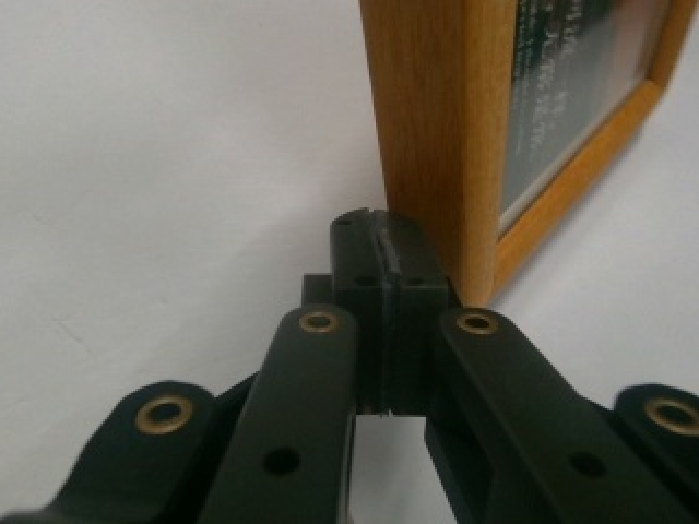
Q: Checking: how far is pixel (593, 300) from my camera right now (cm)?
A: From the lens, pixel (593, 300) is about 13.3 cm away.
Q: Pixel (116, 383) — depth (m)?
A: Relative to the camera, pixel (116, 383) sits at a depth of 0.102 m.
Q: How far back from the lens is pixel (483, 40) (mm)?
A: Looking through the camera, pixel (483, 40) is about 66 mm away.
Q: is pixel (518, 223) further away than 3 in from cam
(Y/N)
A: Y.
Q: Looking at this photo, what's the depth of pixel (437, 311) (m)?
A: The depth of pixel (437, 311) is 0.078 m.
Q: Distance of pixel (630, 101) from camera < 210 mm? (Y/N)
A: Y.
